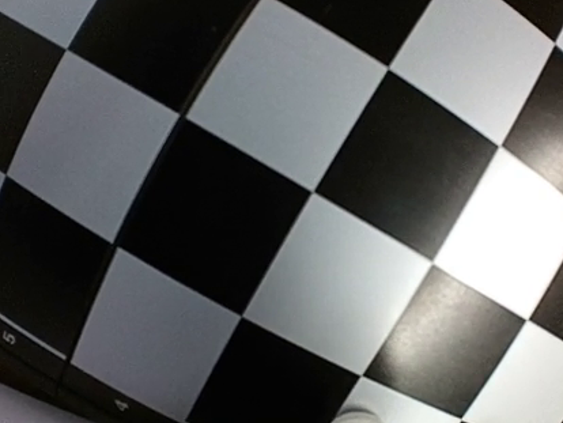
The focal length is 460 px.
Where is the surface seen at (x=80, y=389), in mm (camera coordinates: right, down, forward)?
(-51, 43, 101)

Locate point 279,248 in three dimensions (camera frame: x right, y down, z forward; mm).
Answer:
(0, 8, 98)

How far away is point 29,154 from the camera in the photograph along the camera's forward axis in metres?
0.095

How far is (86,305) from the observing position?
0.325ft

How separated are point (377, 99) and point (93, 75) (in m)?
0.063

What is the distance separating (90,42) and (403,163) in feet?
0.245

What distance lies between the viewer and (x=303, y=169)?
0.096m

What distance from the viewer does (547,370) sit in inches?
4.04

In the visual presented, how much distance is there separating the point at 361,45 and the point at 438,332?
0.068 m

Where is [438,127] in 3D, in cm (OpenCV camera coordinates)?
(3.4, -1.9, 9.6)

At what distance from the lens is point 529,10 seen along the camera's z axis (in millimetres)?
93

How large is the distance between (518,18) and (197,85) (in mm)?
76

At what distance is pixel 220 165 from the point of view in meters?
0.096

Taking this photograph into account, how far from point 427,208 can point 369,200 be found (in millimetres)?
13

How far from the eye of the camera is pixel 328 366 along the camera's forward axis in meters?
0.101

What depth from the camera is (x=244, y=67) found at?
0.094m

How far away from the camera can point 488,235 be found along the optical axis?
0.098 meters

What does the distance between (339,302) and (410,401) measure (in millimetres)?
32
